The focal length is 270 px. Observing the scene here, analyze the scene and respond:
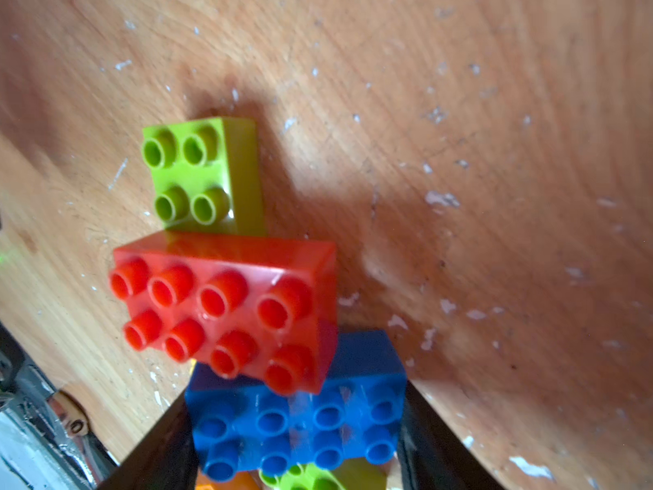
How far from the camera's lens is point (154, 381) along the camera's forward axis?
159 millimetres

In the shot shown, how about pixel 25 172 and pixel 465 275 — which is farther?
pixel 25 172

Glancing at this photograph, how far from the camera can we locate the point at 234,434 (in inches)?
3.18

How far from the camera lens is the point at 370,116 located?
3.19 inches

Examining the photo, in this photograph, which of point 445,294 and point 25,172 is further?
point 25,172

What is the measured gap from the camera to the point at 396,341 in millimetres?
102

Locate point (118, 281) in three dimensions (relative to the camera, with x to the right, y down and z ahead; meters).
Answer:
(-0.062, 0.010, 0.076)

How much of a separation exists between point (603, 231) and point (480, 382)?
0.177ft

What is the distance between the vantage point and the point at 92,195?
0.415 feet

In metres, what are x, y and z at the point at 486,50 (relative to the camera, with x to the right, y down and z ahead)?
(0.038, -0.044, 0.070)

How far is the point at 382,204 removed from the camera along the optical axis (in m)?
0.09

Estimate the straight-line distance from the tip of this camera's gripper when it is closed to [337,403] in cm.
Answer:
2.0

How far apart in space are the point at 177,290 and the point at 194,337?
0.045ft

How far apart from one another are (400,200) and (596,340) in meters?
0.06

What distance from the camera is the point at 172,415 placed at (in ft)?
0.23

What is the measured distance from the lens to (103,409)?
0.637 feet

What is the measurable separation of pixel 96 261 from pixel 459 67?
0.18 meters

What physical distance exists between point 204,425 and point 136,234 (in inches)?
3.65

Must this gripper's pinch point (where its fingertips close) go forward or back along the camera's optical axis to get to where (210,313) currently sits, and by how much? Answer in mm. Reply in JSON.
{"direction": "back", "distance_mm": 28}

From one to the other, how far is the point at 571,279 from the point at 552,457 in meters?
0.06

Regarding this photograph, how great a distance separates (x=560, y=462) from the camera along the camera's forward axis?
99 mm

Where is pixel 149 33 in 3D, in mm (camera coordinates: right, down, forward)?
(-64, -71, 92)

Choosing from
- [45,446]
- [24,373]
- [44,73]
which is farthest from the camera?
[45,446]

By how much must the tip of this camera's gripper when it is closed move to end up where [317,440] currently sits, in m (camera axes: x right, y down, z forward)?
(0.005, 0.007, -0.011)

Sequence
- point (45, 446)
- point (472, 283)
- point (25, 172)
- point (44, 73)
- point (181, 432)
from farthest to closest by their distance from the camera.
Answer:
point (45, 446) → point (25, 172) → point (44, 73) → point (472, 283) → point (181, 432)

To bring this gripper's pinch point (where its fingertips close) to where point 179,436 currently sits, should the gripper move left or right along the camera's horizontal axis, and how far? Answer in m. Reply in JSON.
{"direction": "left", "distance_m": 0.029}
